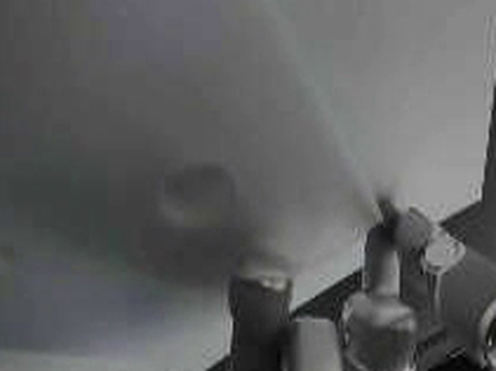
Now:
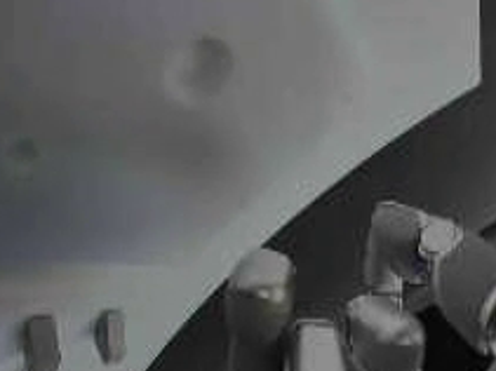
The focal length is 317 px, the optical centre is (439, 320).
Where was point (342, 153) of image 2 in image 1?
[337, 265]
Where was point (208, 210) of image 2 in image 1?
[196, 315]
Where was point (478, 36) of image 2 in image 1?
[482, 157]
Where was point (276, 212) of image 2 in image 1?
hidden
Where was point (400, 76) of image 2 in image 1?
[402, 197]
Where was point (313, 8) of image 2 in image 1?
[320, 135]
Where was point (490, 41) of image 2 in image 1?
[492, 160]
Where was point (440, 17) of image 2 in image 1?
[448, 143]
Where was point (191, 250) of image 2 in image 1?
[177, 347]
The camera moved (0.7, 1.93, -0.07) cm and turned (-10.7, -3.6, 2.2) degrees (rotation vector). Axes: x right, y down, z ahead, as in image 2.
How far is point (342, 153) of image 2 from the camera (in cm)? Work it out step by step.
In image 1: (337, 265)
Lens distortion: too large to triangulate
Depth by eye ≈ 14.3 cm
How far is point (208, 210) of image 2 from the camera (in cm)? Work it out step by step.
In image 1: (196, 315)
Lens distortion: too large to triangulate
Depth by eye ≈ 11.0 cm
